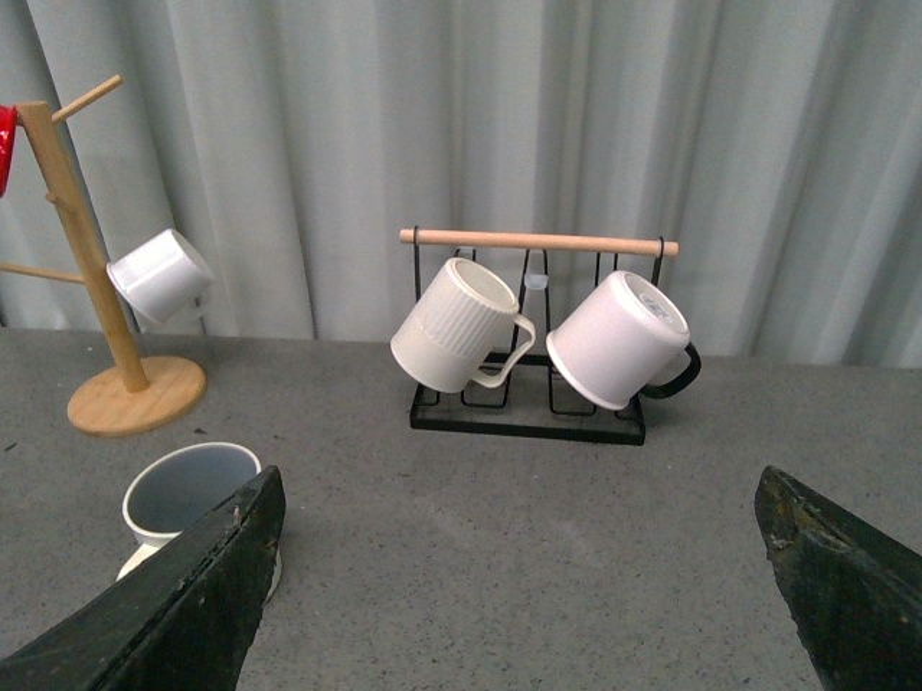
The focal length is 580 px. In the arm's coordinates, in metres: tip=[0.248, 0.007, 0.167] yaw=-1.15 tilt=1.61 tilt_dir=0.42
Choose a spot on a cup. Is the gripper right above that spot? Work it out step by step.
Cup: pixel (442, 344)
Where the gripper would land: below the picture
Gap right in the picture ≈ -0.029 m
Gap up in the picture ≈ 0.356 m
Picture right, in the arm's axes = (cos(yaw), sin(yaw)) = (cos(-1.15), sin(-1.15)) = (0.408, -0.913)
Picture up, in the arm's axes = (-sin(yaw), cos(yaw)) = (0.913, 0.408)
Move = gap right × picture right + gap up × picture up = -0.029 × (0.408, -0.913) + 0.356 × (0.913, 0.408) = (0.313, 0.172) m
Goal = tip + move = (0.248, 0.007) + (0.313, 0.172) = (0.561, 0.179) m
Length of the move = √(0.313² + 0.172²) = 0.357 m
Lined up (within 0.02 m)? 0.357 ≥ 0.02, so no
